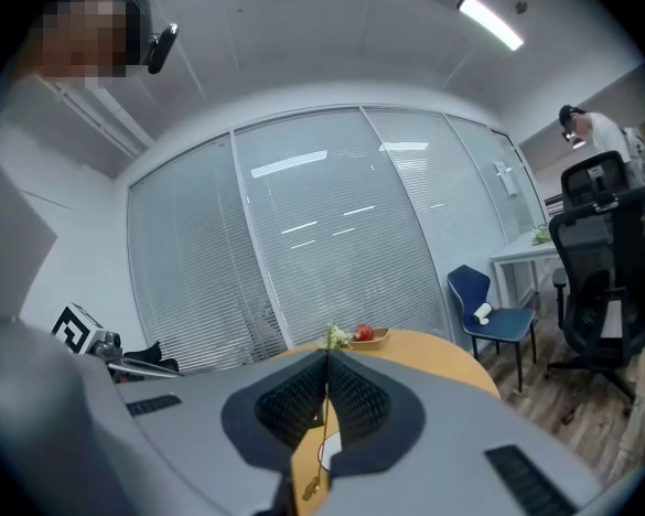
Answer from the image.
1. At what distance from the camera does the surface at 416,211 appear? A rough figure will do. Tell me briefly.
The estimated depth of the surface at 416,211 from the camera is 42 inches.
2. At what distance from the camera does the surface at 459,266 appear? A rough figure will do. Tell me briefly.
The estimated depth of the surface at 459,266 from the camera is 41 inches.
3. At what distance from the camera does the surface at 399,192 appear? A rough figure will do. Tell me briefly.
The estimated depth of the surface at 399,192 from the camera is 43 inches.
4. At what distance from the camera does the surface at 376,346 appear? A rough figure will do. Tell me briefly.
The estimated depth of the surface at 376,346 from the camera is 22 inches.
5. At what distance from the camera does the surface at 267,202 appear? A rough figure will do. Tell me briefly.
The estimated depth of the surface at 267,202 from the camera is 40 inches.
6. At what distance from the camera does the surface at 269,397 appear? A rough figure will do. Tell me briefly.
The estimated depth of the surface at 269,397 from the camera is 2 inches.
